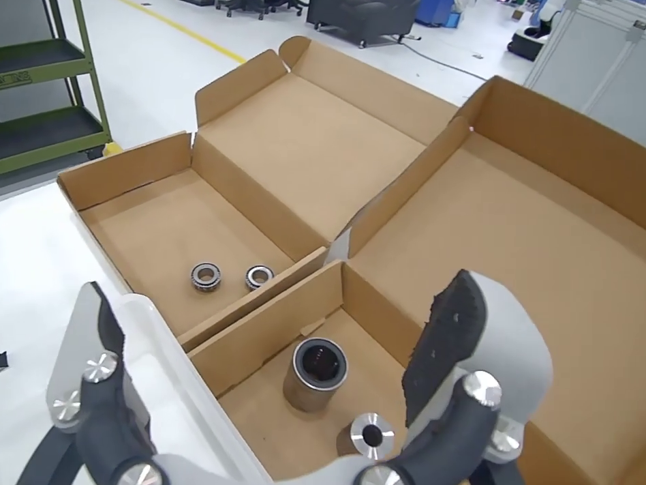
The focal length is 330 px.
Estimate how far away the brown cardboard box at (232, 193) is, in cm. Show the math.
Real size ≈ 46.8 cm
Edge pixels: (116, 267), (406, 84)
Size in pixels = √((406 − 116)² + (267 − 84)²) = 343 px
Depth = focal length × real size / size in pixels = 330 × 46.8 / 343 = 45.0 cm
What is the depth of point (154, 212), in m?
0.49
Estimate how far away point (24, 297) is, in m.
0.39
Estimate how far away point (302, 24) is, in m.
2.78
